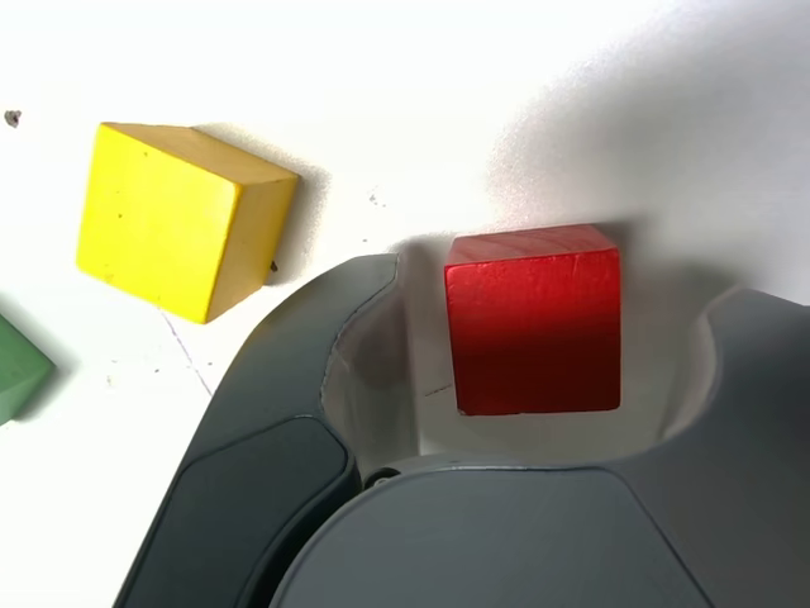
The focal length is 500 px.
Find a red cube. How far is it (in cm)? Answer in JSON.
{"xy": [534, 321], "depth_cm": 11.5}
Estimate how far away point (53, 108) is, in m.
0.162
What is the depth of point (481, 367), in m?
0.121
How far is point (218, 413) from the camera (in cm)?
7.8
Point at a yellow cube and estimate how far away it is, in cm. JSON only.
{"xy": [177, 218], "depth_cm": 12.3}
